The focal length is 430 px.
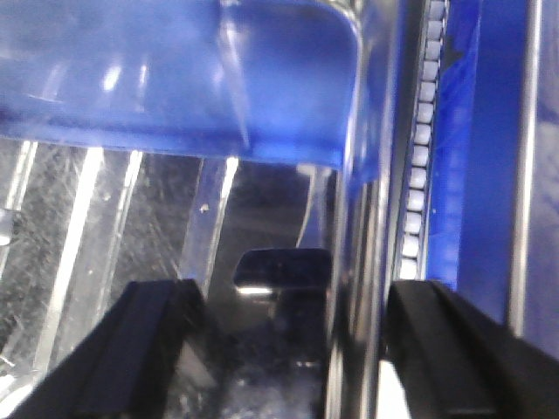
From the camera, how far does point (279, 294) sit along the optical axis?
23.0cm

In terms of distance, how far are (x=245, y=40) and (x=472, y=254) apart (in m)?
0.138

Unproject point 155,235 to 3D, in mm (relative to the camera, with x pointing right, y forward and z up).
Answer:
(-74, 257, -24)

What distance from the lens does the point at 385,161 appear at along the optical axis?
0.210 meters

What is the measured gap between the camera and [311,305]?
0.727 ft

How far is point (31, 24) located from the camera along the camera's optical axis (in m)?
0.186

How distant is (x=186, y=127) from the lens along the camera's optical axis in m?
0.258

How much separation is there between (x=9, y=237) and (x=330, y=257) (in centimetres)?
18.2

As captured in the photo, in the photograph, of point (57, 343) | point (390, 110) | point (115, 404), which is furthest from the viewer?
point (57, 343)

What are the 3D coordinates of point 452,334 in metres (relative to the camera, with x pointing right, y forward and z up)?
(0.036, 0.090, -0.029)

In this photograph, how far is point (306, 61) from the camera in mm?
228

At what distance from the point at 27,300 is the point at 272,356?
151 millimetres

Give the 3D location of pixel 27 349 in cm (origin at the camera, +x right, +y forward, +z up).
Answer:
(-14.5, 24.9, -9.0)

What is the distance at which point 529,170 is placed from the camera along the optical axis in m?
0.156

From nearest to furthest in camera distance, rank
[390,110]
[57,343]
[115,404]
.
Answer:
[115,404] → [390,110] → [57,343]

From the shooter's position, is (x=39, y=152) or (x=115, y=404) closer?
(x=115, y=404)

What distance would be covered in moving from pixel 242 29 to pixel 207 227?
0.111 meters

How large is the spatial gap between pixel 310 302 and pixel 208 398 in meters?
0.066

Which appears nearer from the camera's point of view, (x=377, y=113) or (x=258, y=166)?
(x=377, y=113)

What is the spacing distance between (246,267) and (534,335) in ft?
0.464

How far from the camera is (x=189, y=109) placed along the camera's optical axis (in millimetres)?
236

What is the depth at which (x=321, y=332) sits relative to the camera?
0.212m
